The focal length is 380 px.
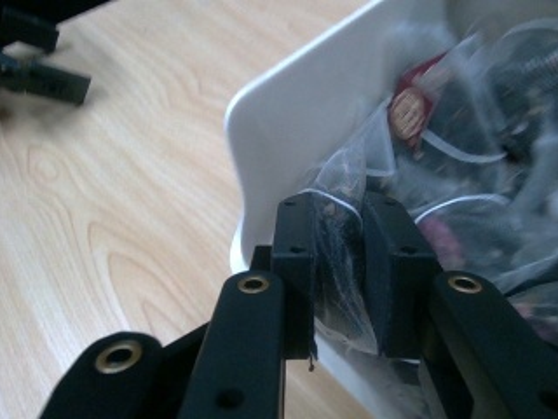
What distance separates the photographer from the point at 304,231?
8.6 centimetres

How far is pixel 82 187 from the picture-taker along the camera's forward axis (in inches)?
9.94

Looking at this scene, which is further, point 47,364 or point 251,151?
point 47,364

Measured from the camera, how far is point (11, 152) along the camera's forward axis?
280 millimetres

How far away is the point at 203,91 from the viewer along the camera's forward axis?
298 millimetres

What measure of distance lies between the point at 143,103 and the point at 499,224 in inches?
10.51

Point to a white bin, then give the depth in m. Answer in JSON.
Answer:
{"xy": [306, 114], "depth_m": 0.133}

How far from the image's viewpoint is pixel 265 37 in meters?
0.334

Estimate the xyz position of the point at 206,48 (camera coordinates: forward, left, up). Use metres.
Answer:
(0.333, 0.063, 0.141)

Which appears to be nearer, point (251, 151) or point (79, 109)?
point (251, 151)

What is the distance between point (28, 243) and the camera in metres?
0.231

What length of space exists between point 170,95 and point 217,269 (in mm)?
162

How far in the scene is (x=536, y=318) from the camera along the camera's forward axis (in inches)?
3.04

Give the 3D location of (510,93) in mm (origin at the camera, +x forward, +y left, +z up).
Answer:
(119, -75, 38)

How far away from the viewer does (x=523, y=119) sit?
119 mm

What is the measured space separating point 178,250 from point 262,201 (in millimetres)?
92

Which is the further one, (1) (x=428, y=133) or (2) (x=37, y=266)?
(2) (x=37, y=266)

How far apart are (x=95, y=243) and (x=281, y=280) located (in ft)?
0.609
